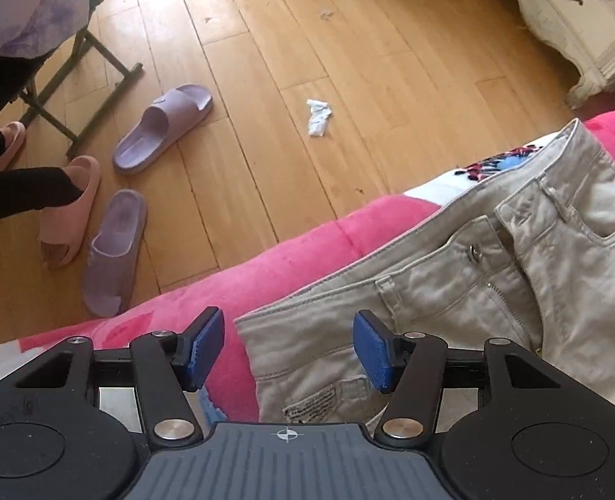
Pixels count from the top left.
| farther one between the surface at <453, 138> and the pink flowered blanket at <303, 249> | the surface at <453, 138> |
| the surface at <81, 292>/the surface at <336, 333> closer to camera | the surface at <336, 333> |
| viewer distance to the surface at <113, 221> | 68 centimeters |
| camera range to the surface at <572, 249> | 26 centimeters |
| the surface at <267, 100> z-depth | 80 centimeters |
